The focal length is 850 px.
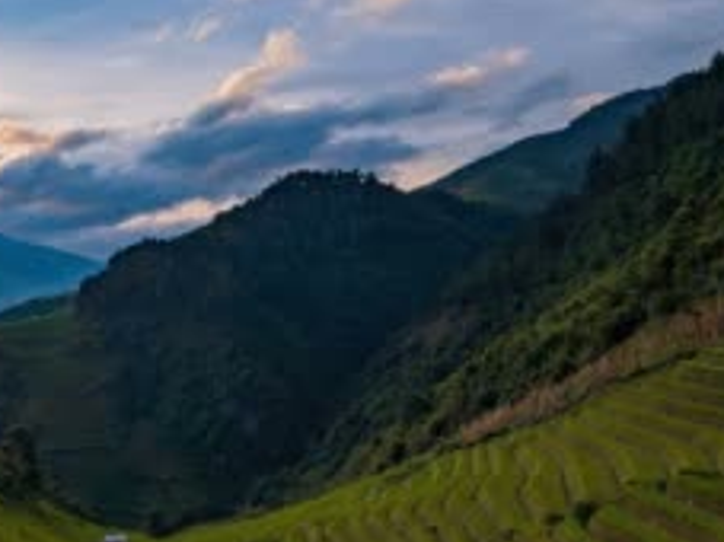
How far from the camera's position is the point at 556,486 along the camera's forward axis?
62.2 meters

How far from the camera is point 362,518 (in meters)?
79.5

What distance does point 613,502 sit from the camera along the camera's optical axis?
2151 inches

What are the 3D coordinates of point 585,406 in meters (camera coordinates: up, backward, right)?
(-12.90, -85.94, 19.53)

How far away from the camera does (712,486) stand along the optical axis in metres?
51.1

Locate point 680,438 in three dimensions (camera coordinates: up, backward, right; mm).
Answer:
(-11663, -64313, 20631)

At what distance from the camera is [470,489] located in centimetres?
7132

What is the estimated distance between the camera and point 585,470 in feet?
209

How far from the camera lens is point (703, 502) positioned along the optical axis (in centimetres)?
5030

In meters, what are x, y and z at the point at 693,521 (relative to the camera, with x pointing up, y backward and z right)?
(-12.80, -47.45, 15.92)

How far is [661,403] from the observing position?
74151mm

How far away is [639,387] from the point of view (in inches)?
3234
